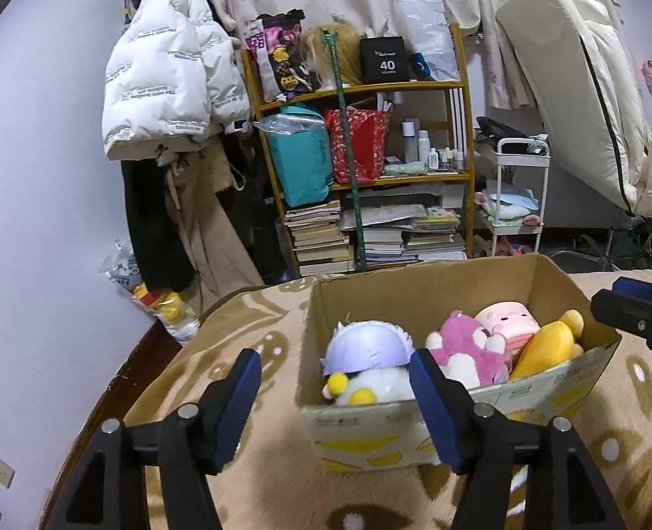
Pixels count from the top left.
Question: If I'm looking through this camera, how far away is the surface at <403, 233>?
Answer: 105.2 centimeters

Question: Quick one: how much further out is the lavender plush near <368, 352> than the white fluffy toy near <376, 384>?
Answer: 3.7 centimeters

Question: Report the depth value at the cardboard box near <432, 288>.
Answer: 26.3 centimeters

Question: depth from camera for the surface at <92, 235>
Answer: 74.9 centimeters

Question: What's the depth of the surface at <375, 268> in this frame?
Answer: 107.6 centimeters

Question: Distance from camera: which is greater, the surface at <206, 133> or the surface at <102, 298>?
Answer: the surface at <102, 298>

